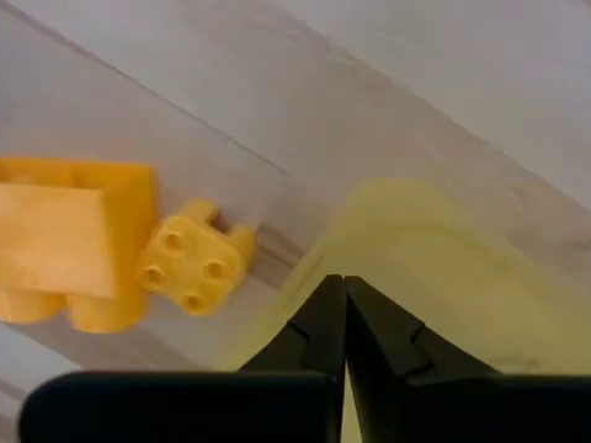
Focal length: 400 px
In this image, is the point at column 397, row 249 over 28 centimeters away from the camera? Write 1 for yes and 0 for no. 0
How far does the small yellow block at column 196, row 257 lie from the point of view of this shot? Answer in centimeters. Somewhere near 13.3 centimeters.
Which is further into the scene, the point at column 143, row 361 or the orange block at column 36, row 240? The point at column 143, row 361 is further away.
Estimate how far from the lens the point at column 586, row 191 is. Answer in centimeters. It's 12.6 centimeters away.
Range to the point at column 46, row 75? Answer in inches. Estimated at 5.5 inches.
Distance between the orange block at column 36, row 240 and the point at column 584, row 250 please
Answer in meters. The distance is about 0.180 meters.
